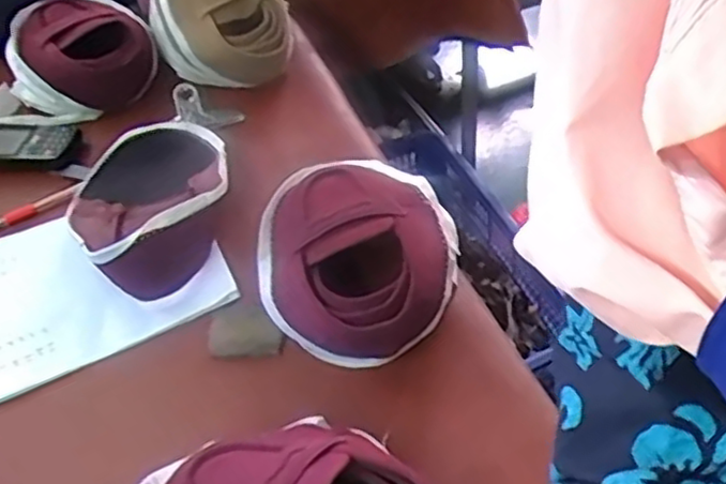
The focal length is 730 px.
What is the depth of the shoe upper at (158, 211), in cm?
80.2
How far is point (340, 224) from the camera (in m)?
0.647
